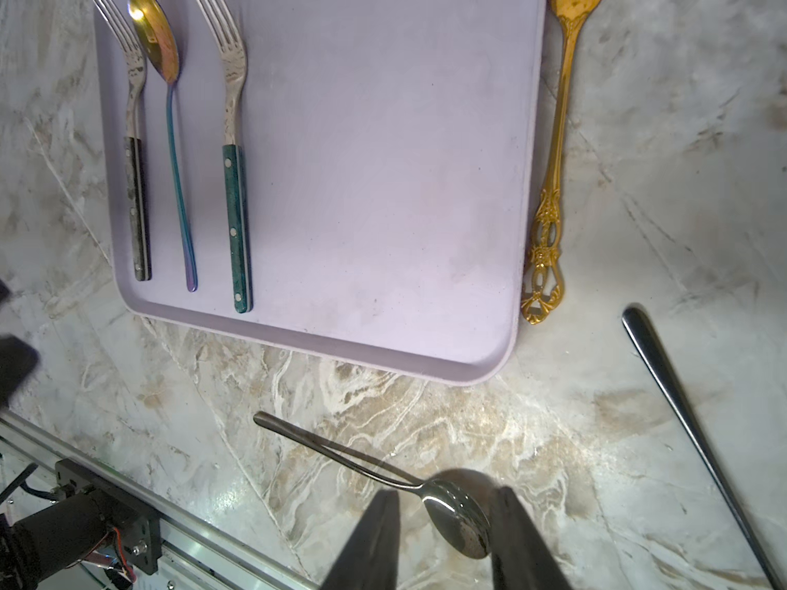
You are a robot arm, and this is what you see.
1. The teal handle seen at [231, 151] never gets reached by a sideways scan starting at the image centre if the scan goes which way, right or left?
Right.
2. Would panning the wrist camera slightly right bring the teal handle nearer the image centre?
No.
